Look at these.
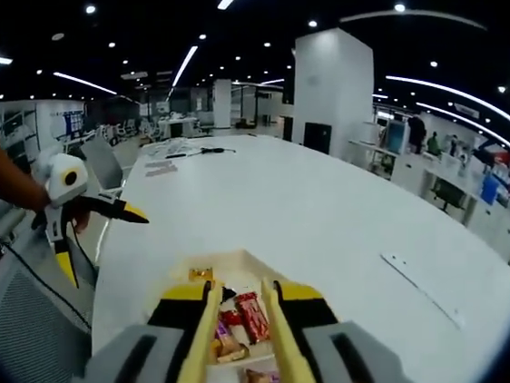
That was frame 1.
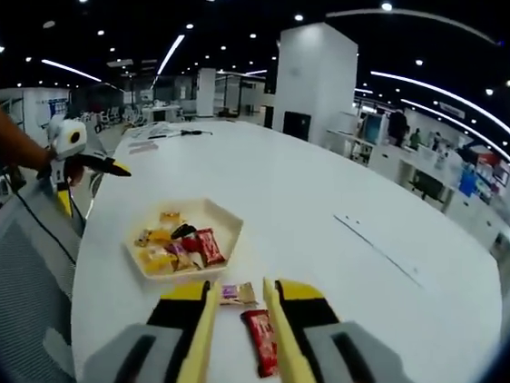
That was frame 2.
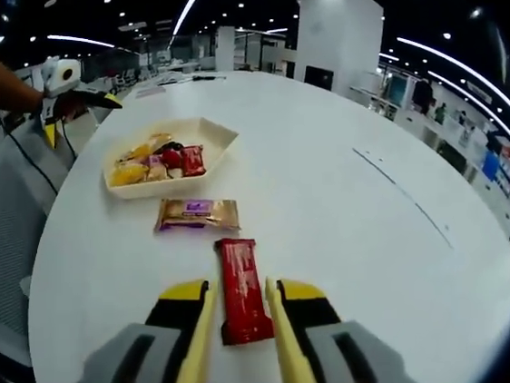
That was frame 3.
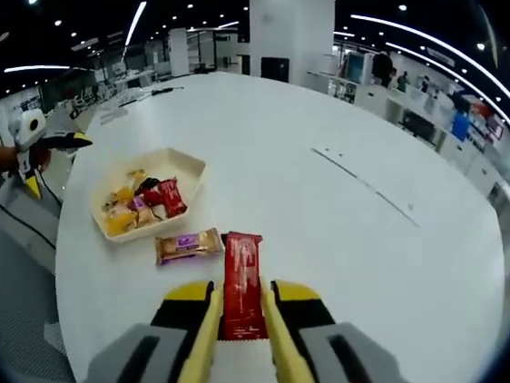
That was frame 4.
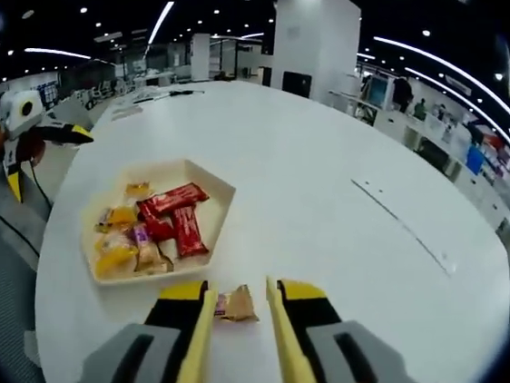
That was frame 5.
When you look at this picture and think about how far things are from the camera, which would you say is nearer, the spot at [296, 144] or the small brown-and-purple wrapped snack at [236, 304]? The small brown-and-purple wrapped snack at [236, 304]
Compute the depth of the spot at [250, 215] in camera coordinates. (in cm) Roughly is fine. About 26 centimeters
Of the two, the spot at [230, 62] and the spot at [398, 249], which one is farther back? The spot at [230, 62]
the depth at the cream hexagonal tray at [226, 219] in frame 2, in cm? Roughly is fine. About 37 centimeters
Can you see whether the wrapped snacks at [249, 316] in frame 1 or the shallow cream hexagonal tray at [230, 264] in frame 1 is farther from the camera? The shallow cream hexagonal tray
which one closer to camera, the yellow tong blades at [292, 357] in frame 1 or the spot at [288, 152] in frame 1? The yellow tong blades at [292, 357] in frame 1
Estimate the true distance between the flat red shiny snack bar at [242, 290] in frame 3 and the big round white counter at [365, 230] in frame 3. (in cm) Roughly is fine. About 16 centimeters
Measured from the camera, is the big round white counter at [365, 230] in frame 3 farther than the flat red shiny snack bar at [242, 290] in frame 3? Yep
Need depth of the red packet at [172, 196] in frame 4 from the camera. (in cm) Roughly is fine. About 27 centimeters
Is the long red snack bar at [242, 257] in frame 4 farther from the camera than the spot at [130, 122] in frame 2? Nope
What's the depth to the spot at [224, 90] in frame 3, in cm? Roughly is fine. About 73 centimeters
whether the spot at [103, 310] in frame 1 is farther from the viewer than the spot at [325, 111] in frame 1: Nope
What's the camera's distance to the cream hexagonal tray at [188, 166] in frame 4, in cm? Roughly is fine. About 33 centimeters
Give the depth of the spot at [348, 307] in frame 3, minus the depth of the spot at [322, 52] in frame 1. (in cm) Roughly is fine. -217 centimeters
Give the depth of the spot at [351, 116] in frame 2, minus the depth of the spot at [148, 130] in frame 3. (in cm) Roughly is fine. 195 centimeters
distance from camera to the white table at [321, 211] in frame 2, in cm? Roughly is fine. About 47 centimeters
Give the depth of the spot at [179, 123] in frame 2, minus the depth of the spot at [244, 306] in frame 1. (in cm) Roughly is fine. 130 centimeters
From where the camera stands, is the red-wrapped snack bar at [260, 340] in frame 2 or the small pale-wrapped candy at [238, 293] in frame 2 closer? The red-wrapped snack bar
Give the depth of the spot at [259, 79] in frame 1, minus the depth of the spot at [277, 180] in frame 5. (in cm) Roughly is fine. 530 centimeters
